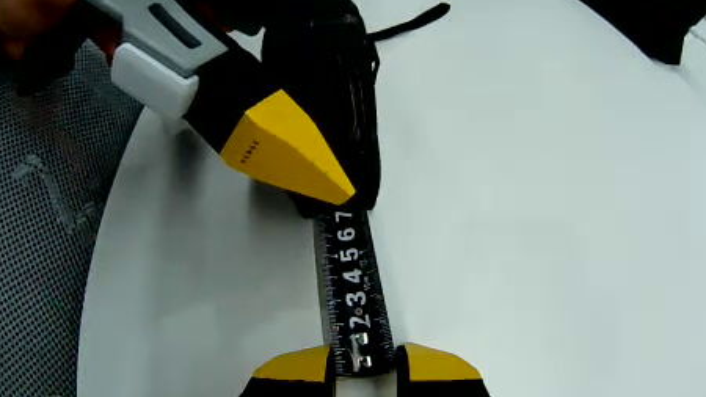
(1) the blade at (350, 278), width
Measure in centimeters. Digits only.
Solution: 2.4
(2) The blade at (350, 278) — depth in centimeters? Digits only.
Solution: 13.2
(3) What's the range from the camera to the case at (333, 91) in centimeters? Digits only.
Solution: 12.8
